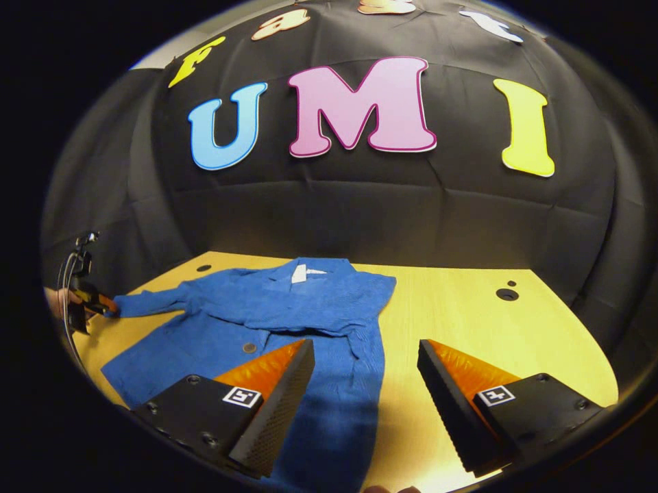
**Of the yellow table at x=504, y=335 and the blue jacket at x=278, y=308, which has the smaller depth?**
the yellow table

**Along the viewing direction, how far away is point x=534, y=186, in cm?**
around 32 centimetres

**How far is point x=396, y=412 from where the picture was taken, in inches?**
around 6 inches

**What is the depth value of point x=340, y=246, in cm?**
around 58 centimetres

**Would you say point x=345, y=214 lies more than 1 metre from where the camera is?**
no

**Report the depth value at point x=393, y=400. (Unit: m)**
around 0.18 metres

